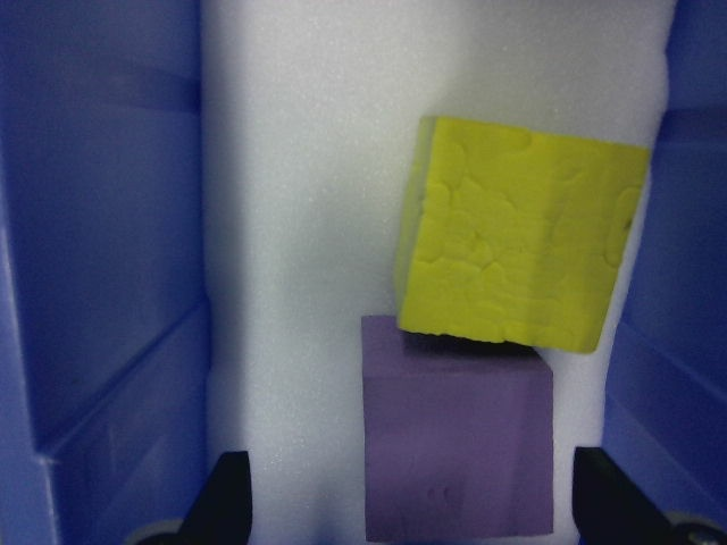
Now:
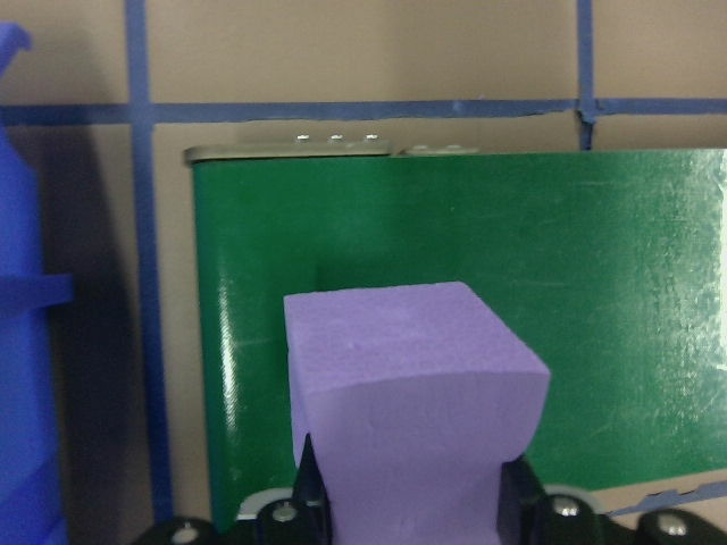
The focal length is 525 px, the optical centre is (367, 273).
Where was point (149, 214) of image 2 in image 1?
out of view
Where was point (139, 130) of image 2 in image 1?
out of view
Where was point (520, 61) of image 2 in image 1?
out of view
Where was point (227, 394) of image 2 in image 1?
out of view
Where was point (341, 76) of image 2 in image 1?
out of view
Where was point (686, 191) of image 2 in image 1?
out of view
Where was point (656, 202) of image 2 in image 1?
out of view
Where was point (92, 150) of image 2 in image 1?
out of view
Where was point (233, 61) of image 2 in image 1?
out of view
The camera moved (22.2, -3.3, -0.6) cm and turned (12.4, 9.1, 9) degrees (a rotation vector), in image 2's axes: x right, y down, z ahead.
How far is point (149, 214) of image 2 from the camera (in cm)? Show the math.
Same point in image 1: out of view, so can't triangulate
Estimated depth ≈ 26.4 cm
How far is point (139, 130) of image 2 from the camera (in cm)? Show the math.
Same point in image 1: out of view, so can't triangulate
Estimated depth ≈ 26.2 cm
